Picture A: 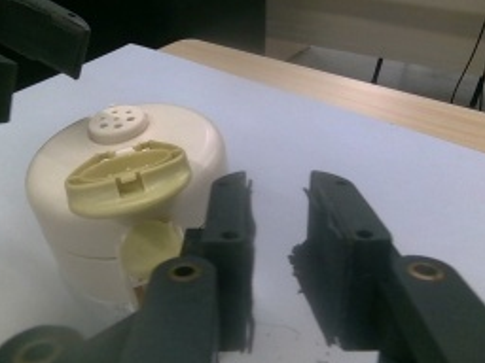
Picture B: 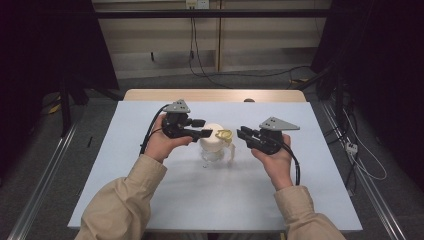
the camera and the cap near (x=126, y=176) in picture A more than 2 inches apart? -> Yes
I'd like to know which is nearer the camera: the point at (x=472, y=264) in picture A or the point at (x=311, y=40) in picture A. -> The point at (x=472, y=264) in picture A
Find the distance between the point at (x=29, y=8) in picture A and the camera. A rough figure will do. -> Approximately 6 inches
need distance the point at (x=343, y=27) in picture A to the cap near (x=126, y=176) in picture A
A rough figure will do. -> Approximately 62 inches
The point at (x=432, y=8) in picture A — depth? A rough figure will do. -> Approximately 51 inches
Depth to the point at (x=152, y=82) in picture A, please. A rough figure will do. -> Approximately 19 inches
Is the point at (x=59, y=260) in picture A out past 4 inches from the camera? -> Yes
